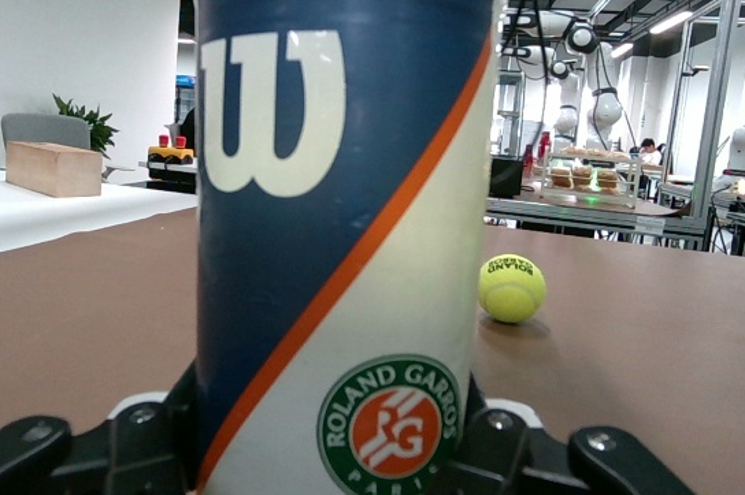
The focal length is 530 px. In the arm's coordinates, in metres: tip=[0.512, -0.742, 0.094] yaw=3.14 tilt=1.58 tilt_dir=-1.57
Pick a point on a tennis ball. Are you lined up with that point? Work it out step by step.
Tennis ball: at (511, 279)
Going straight down, the gripper lands: below the picture
Error right in the picture ≈ 0.150 m
Error up in the picture ≈ 0.340 m
Picture right, in the arm's axes = (cos(yaw), sin(yaw)) = (cos(3.14), sin(3.14)) = (-1.000, 0.002)
Picture up, in the arm's axes = (-sin(yaw), cos(yaw)) = (-0.002, -1.000)
Move = error right × picture right + error up × picture up = 0.150 × (-1.000, 0.002) + 0.340 × (-0.002, -1.000) = (-0.151, -0.340) m
New position = tip + move = (0.512, -0.742) + (-0.151, -0.340) = (0.361, -1.082) m
Length of the move = √((-0.151)² + (-0.340)²) = 0.372 m
Lined up (within 0.02 m)? 0.372 ≥ 0.02, so no
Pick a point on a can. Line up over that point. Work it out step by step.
Can: at (347, 63)
Going straight down, the gripper lands: below the picture
Error right in the picture ≈ -0.001 m
Error up in the picture ≈ -0.067 m (measured in the arm's xy plane; from this camera angle, the point appears above the landing spot)
Picture right, in the arm's axes = (cos(yaw), sin(yaw)) = (cos(3.14), sin(3.14)) = (-1.000, 0.002)
Picture up, in the arm's axes = (-sin(yaw), cos(yaw)) = (-0.002, -1.000)
Move = error right × picture right + error up × picture up = -0.001 × (-1.000, 0.002) + (-0.067) × (-0.002, -1.000) = (0.001, 0.067) m
New position = tip + move = (0.512, -0.742) + (0.001, 0.067) = (0.513, -0.675) m
Length of the move = √(0.001² + 0.067²) = 0.067 m
Lined up to begin with (within 0.02 m)? 0.067 ≥ 0.02, so no
